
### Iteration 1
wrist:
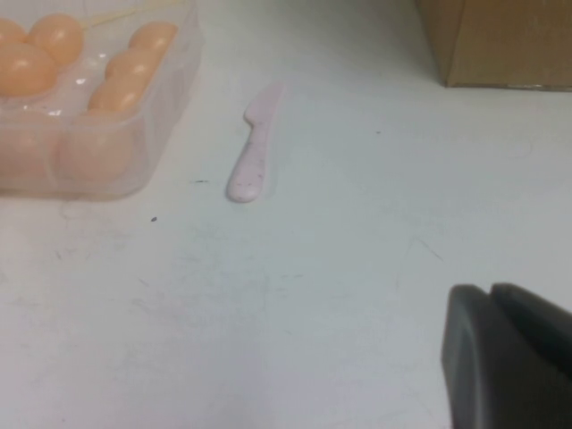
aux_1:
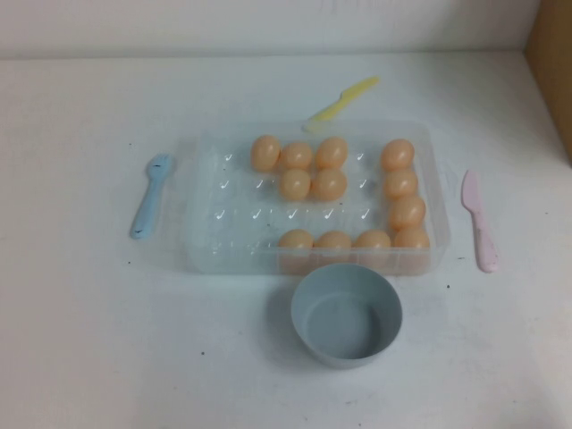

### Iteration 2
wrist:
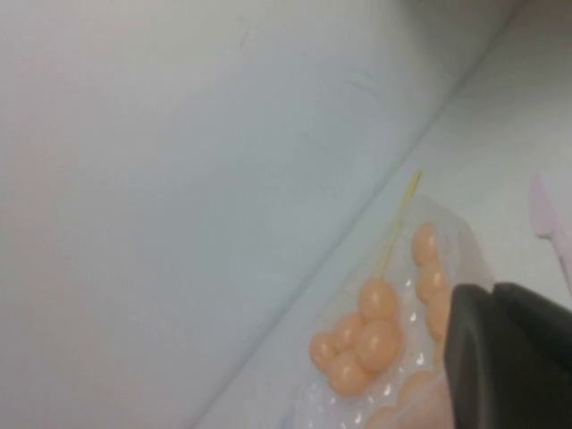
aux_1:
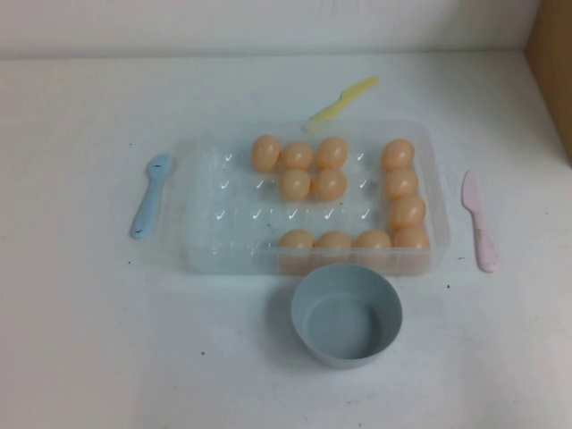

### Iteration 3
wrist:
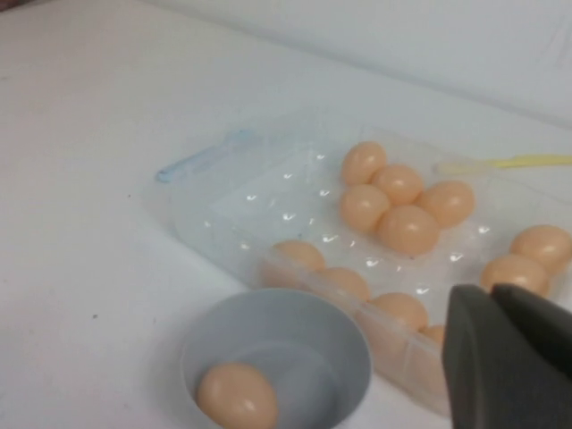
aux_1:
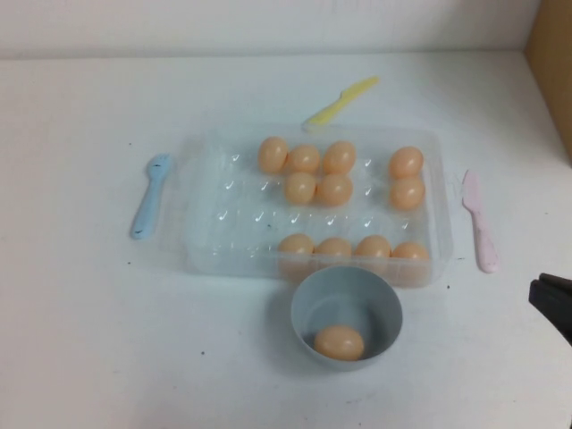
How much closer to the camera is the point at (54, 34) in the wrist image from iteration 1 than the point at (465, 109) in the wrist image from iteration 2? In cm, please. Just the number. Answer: 24.5
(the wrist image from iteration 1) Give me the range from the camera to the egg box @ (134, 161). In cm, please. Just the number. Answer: 34.1
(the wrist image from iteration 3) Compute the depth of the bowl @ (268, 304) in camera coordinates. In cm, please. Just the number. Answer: 39.4
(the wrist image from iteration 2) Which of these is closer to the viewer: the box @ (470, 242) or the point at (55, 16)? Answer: box @ (470, 242)
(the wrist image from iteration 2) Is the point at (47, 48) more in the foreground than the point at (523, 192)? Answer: Nope
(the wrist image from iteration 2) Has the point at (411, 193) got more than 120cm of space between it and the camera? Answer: Nope
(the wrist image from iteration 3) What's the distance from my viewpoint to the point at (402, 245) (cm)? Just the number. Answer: 45.3
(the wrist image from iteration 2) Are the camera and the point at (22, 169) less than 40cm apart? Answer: Nope
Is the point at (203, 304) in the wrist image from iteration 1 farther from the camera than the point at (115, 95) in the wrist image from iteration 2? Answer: Nope
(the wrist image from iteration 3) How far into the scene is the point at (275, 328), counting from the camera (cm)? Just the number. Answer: 39.8
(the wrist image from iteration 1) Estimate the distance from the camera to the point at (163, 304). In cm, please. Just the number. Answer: 28.5
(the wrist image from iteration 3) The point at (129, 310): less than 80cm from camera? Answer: Yep
